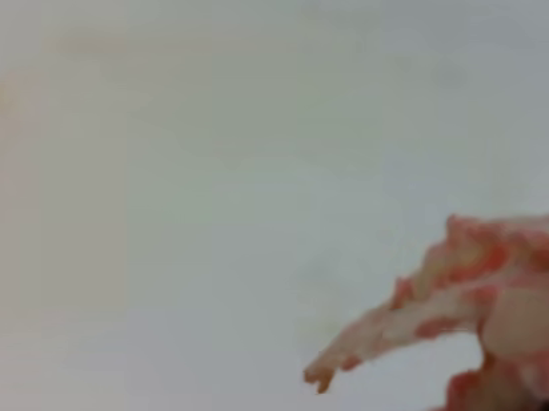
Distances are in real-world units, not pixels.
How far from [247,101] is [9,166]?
143 mm

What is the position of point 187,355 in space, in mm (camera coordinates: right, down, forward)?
(-47, 81, 435)

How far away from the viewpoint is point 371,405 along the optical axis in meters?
0.423

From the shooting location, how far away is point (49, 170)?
473 millimetres

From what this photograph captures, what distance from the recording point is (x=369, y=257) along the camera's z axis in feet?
1.487

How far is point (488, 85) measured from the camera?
49.0cm

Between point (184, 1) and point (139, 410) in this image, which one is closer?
point (139, 410)

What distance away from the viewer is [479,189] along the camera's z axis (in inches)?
18.36

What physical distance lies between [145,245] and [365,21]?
19.5 centimetres

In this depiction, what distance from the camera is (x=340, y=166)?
474 millimetres

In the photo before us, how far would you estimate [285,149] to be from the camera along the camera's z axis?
0.479 meters

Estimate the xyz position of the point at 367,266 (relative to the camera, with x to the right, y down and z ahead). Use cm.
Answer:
(5.2, 3.4, 45.1)

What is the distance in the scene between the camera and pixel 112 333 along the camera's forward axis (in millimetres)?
440

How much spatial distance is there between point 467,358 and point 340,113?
16.1cm

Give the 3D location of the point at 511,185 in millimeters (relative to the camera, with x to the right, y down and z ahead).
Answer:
(136, -11, 466)

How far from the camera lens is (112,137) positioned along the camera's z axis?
18.96 inches

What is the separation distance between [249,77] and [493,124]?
14.9cm

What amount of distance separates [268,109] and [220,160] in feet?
0.142

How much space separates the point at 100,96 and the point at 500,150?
0.786ft
